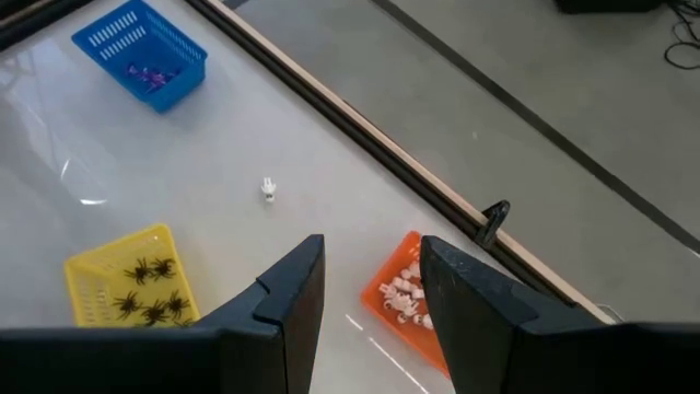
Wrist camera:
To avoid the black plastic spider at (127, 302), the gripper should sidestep right.
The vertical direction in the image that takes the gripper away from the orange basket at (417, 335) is up.
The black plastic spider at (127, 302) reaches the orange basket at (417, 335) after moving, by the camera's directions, 35.4 centimeters to the right, 4.9 centimeters down and 2.7 centimeters forward.
